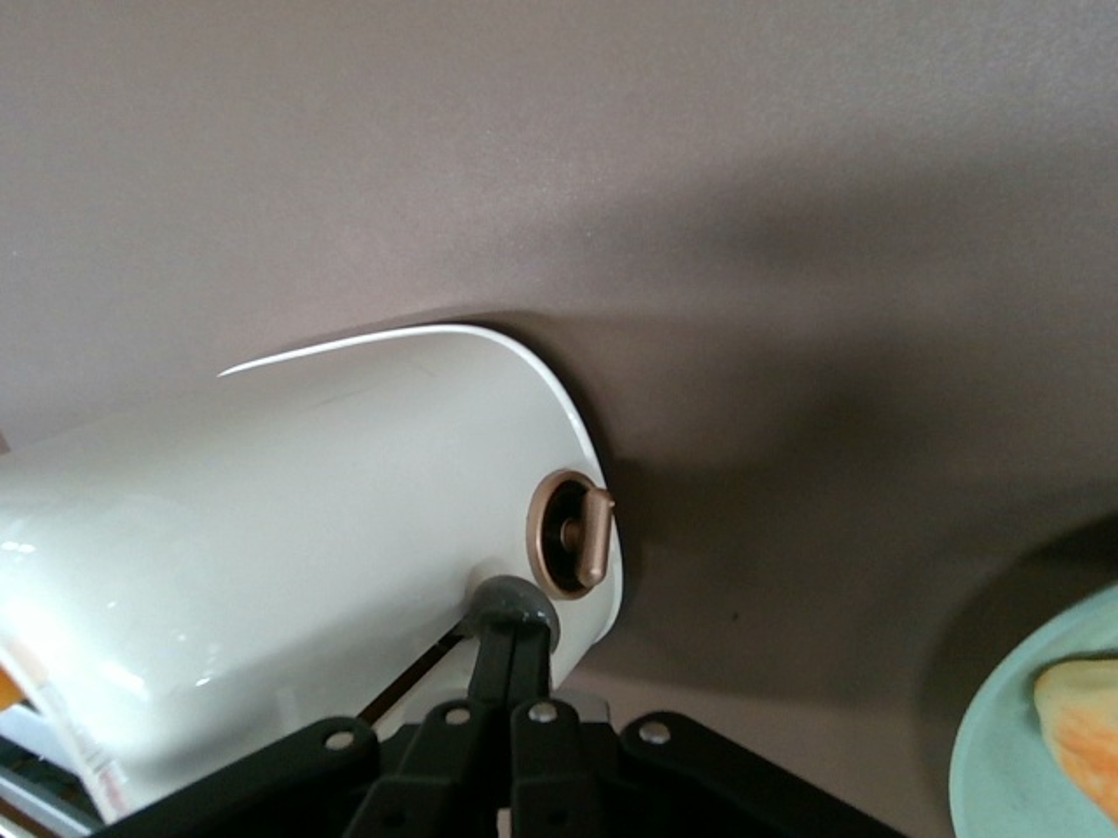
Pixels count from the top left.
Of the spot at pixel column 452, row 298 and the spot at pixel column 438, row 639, the spot at pixel column 438, row 639 is higher.
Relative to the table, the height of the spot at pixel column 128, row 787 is 162mm.
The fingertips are 97mm off the table.
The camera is 196mm above the table.
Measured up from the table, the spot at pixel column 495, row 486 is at 63mm.
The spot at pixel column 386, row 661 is 113mm above the table.
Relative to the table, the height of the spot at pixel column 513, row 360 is 23mm.
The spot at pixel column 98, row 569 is 149mm above the table.
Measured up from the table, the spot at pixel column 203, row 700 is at 148mm.
